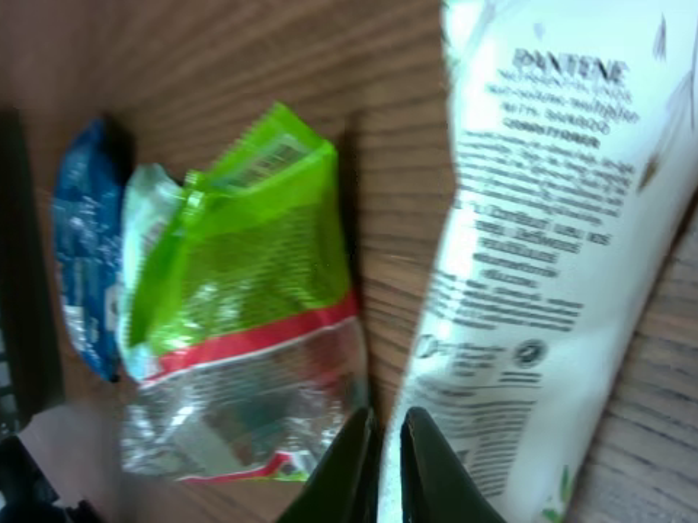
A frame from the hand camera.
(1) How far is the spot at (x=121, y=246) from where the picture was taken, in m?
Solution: 0.34 m
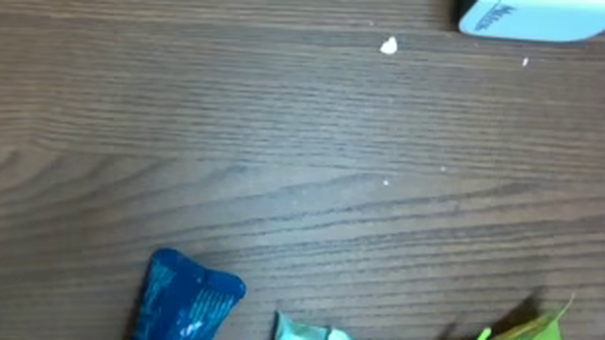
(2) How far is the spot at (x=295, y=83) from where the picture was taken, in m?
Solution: 0.43 m
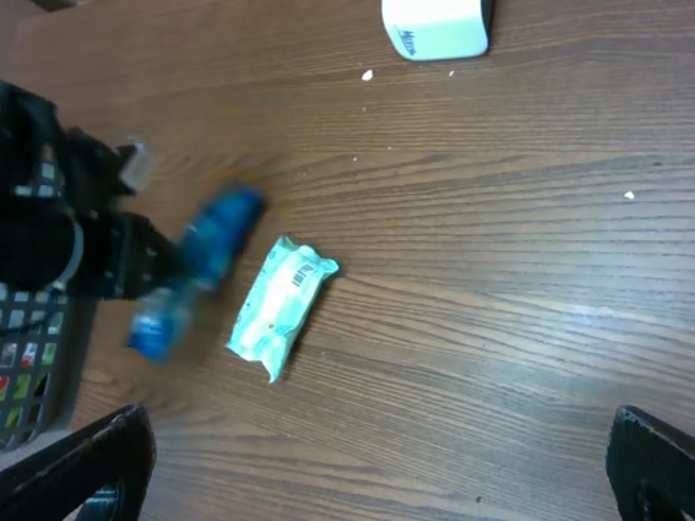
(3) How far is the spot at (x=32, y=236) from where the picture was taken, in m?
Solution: 0.32 m
